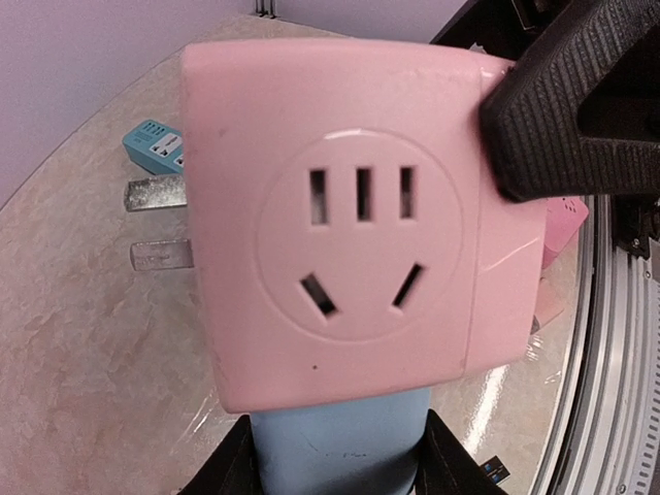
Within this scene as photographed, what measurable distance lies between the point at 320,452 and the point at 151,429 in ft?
0.861

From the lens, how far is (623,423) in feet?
0.868

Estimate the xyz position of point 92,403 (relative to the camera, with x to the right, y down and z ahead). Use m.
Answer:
(-0.216, 0.141, 0.260)

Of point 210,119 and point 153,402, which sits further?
point 153,402

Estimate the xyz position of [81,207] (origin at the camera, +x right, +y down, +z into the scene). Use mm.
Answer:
(-302, -49, 369)

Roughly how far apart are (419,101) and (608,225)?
51.8cm

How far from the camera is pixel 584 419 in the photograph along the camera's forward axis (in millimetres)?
273

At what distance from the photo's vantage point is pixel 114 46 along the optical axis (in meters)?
0.434

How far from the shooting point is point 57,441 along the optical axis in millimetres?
235

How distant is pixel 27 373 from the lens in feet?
0.862

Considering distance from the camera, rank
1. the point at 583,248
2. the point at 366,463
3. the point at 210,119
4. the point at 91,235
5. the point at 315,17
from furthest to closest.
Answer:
the point at 315,17 → the point at 583,248 → the point at 91,235 → the point at 366,463 → the point at 210,119

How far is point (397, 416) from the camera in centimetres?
7.3

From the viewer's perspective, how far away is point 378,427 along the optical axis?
7.2cm

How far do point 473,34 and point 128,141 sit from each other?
0.413m

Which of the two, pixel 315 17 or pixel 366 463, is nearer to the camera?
pixel 366 463

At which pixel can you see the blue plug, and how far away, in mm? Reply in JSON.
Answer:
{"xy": [340, 438], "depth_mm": 71}

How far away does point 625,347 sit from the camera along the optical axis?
1.019 ft

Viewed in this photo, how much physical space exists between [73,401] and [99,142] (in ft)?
1.140

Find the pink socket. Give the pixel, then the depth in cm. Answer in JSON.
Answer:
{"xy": [351, 227], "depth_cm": 5.0}
